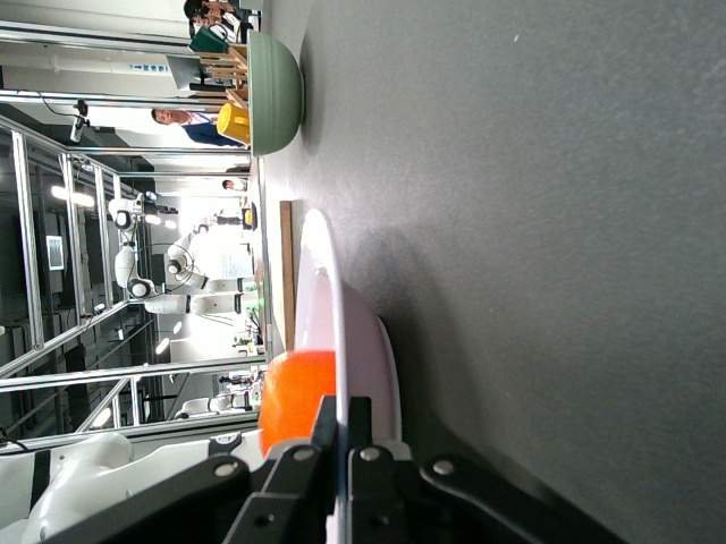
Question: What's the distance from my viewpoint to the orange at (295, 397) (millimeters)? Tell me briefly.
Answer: 213 mm, roughly.

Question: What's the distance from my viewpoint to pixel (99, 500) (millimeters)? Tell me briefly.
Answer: 644 mm, roughly.

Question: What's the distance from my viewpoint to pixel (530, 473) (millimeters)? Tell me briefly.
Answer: 113 mm, roughly.

